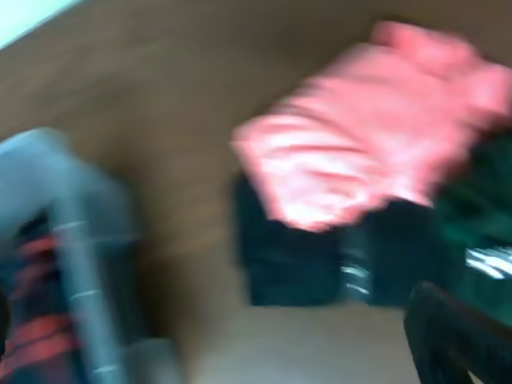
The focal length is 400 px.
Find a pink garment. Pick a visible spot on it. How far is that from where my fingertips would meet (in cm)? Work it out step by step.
Where the fingertips would meet: at (206, 312), depth ≈ 9.5 cm
Pink garment: at (360, 142), depth ≈ 33.2 cm
Forward = object depth − fingertip depth = 33.2 − 9.5 = 23.7 cm
Right of the fingertips ≈ 12.8 cm
Down from the fingertips ≈ -5.3 cm
Straight-line distance = √(forward² + right² + down²) = √(23.7² + 12.8² + (-5.3)²) = 27.5 cm
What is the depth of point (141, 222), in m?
0.425
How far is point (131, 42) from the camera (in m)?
0.475
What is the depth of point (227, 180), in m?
0.405
